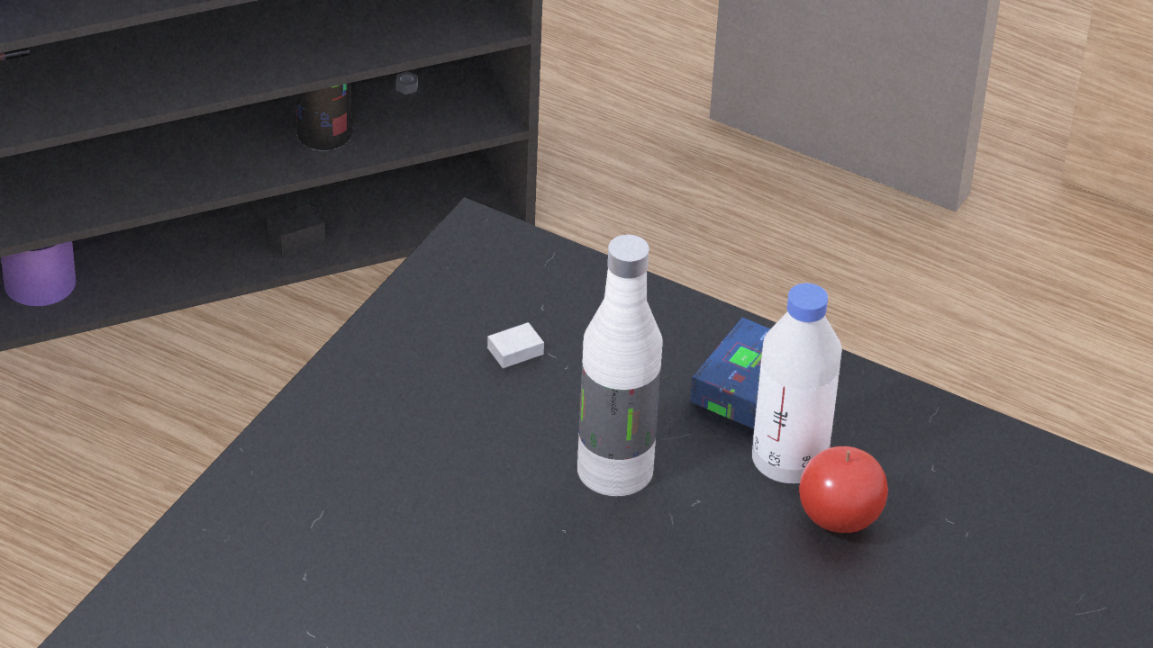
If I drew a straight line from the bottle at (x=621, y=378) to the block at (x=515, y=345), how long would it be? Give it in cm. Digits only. 21
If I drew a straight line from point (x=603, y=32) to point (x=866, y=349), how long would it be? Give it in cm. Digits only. 69
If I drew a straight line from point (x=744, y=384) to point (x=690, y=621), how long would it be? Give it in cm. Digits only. 24
